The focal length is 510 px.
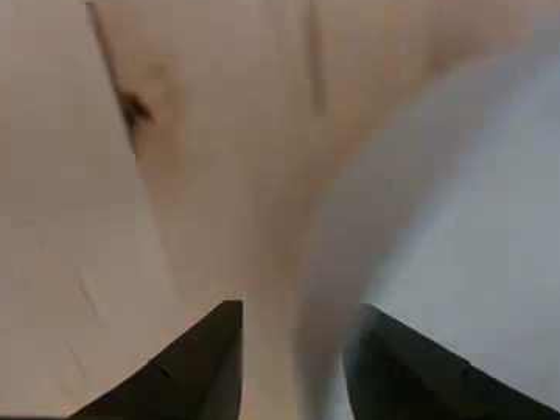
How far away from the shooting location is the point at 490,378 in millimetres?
69

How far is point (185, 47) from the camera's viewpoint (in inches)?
5.82

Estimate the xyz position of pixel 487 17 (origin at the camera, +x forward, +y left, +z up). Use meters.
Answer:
(0.181, -0.070, 0.065)

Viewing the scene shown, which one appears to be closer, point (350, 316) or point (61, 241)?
point (350, 316)

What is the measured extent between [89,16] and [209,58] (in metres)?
0.036

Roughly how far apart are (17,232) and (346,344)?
0.342ft

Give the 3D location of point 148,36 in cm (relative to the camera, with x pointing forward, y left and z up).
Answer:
(14.3, 3.8, 4.9)

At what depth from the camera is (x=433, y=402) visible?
6.4 cm

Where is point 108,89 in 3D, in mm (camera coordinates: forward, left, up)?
(141, 49, 34)

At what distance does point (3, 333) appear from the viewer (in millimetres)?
150

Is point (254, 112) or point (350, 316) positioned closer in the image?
point (350, 316)

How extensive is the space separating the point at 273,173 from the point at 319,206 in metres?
0.021

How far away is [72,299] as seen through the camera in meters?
0.155

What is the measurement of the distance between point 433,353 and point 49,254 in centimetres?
11.8

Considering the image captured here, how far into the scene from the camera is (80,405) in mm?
164

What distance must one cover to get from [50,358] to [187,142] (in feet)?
0.273

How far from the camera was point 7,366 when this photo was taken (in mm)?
153

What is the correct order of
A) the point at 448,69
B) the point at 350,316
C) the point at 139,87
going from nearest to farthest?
the point at 350,316, the point at 139,87, the point at 448,69

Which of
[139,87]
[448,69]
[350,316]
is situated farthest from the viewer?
[448,69]

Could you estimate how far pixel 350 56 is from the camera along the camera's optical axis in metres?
0.167

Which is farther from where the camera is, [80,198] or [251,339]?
[251,339]

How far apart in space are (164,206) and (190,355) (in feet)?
0.297

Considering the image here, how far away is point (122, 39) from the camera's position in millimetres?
139
